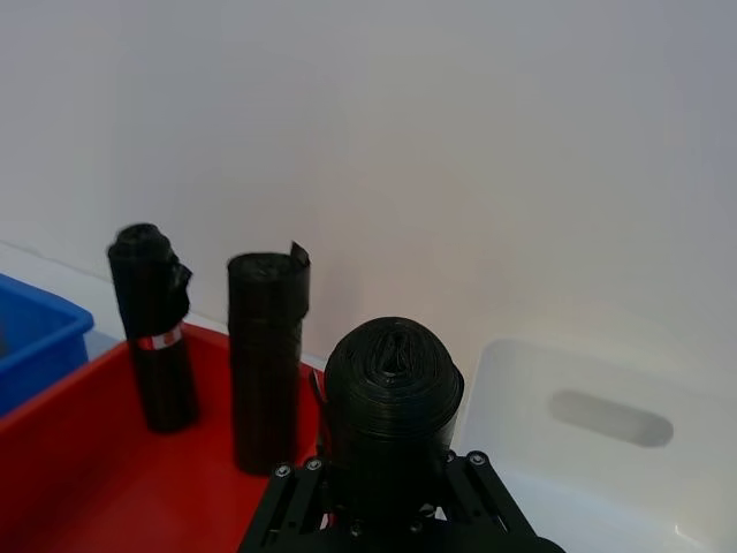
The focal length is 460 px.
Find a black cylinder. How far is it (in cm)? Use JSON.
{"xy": [267, 282], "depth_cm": 24.7}
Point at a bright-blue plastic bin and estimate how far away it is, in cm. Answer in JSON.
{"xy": [29, 311], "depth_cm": 36.8}
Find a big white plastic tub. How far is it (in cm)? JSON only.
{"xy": [615, 457], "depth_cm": 31.4}
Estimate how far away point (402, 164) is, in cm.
32.8
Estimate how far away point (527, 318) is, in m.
0.343
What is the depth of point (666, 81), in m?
0.247
